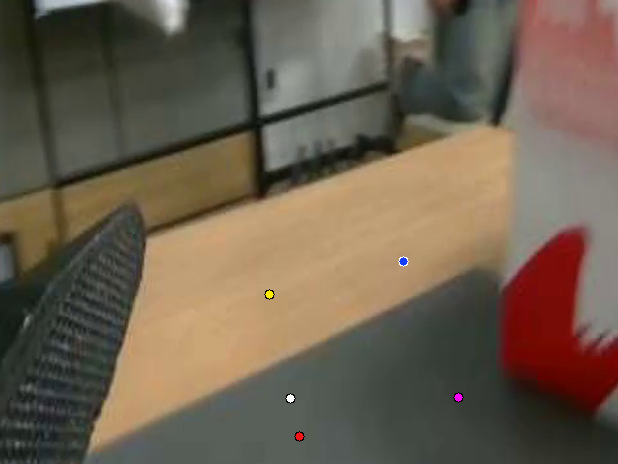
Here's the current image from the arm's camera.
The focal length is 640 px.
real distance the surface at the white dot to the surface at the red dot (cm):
2.8
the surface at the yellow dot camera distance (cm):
51.9
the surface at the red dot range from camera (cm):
39.6
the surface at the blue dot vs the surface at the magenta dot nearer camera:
surface at the magenta dot
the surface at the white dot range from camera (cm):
42.1
